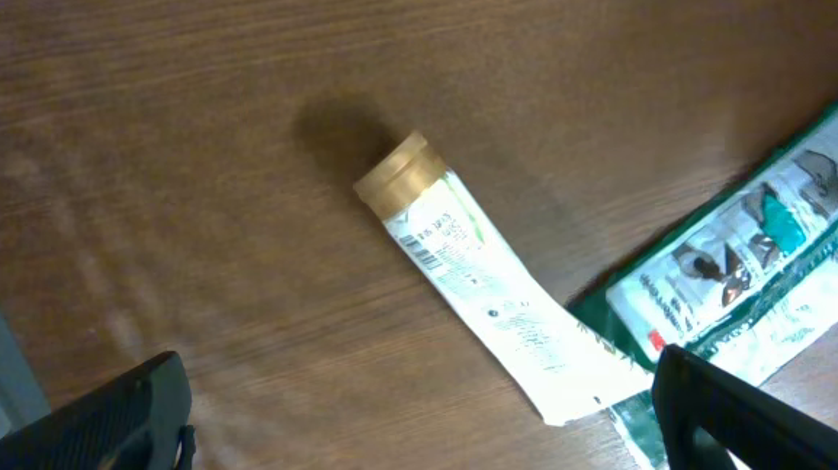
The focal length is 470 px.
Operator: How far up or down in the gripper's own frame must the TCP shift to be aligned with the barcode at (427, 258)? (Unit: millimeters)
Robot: 63 millimeters down
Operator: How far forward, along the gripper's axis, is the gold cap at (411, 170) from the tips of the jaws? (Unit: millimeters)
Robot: Approx. 153 millimeters
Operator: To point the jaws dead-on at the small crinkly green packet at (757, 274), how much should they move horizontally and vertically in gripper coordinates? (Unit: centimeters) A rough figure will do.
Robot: 23 centimeters right; 11 centimeters down
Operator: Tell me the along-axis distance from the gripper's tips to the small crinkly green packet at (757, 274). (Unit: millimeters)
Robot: Approx. 199 millimeters
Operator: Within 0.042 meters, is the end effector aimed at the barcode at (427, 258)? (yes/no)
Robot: No
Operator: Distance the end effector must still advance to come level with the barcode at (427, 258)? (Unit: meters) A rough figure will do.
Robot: Approx. 0.15 meters
